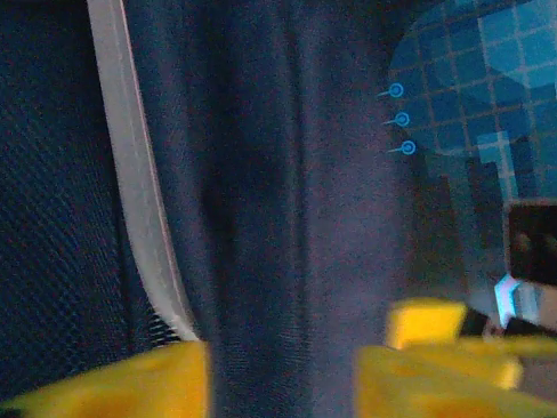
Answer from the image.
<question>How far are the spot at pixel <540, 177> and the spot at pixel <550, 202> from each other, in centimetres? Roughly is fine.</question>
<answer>Around 34 centimetres, point to point.</answer>
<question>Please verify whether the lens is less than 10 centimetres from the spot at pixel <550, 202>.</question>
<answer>nope</answer>
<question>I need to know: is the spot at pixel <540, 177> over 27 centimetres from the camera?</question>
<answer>yep</answer>
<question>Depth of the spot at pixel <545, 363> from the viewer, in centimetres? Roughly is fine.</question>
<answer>I'd estimate 15 centimetres.</answer>
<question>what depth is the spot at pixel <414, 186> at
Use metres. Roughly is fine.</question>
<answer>It's about 0.58 metres away.</answer>
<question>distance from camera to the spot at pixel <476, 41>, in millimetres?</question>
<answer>Roughly 501 millimetres from the viewpoint.</answer>
